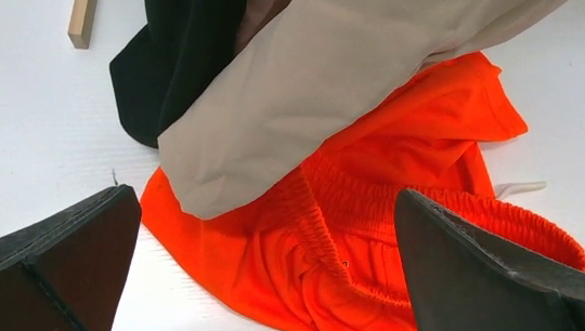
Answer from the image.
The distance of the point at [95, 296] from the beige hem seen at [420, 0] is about 6 inches.
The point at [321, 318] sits 14 inches from the camera.
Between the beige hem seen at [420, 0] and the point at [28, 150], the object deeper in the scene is the point at [28, 150].
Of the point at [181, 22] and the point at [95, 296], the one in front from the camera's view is the point at [95, 296].
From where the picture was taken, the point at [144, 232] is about 15 inches away.
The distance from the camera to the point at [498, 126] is 18 inches.
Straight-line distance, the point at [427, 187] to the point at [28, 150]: 13 inches.
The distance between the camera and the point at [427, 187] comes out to 15 inches.
